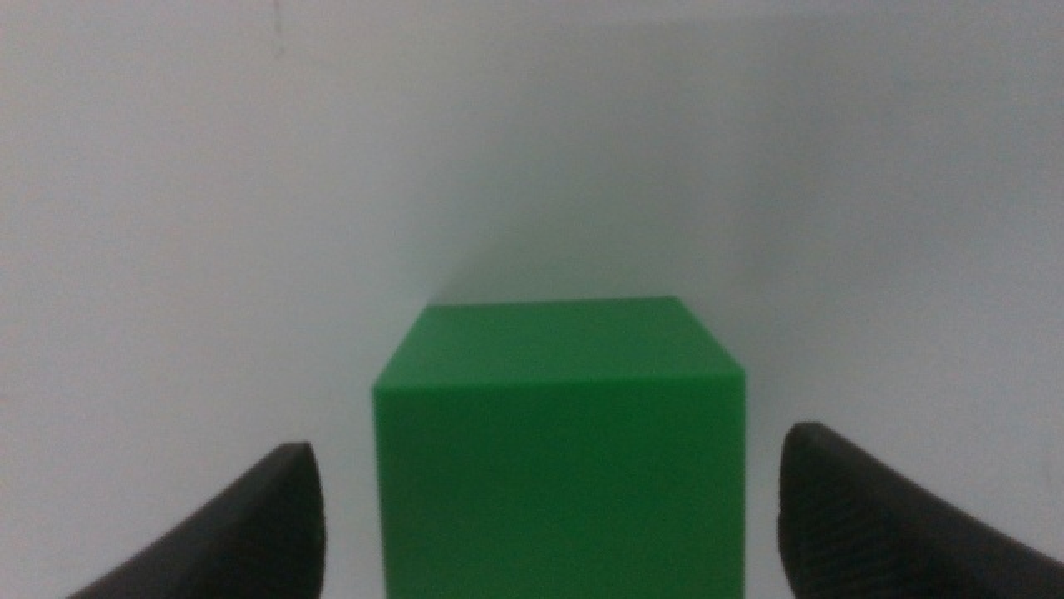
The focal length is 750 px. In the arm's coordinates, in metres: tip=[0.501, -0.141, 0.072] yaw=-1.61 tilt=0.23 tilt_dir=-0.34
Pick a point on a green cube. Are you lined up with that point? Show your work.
Green cube: at (559, 406)
Where the gripper would land: (557, 495)
Error right in the image ≈ 0.000 m
Error up in the image ≈ 0.017 m
Image right, in the arm's axes = (cos(yaw), sin(yaw)) = (cos(-1.61), sin(-1.61)) = (-0.039, -0.999)
Image up, in the arm's axes = (-sin(yaw), cos(yaw)) = (0.999, -0.039)
Move = error right · image right + error up · image up = 0.000 · (-0.039, -0.999) + 0.017 · (0.999, -0.039) = (0.017, -0.001) m
Target = tip + move = (0.501, -0.141) + (0.017, -0.001) = (0.518, -0.142) m
Distance to move = √(0.017² + (-0.001)²) = 0.017 m
Lined up (within 0.02 m)? 0.017 < 0.02, so yes
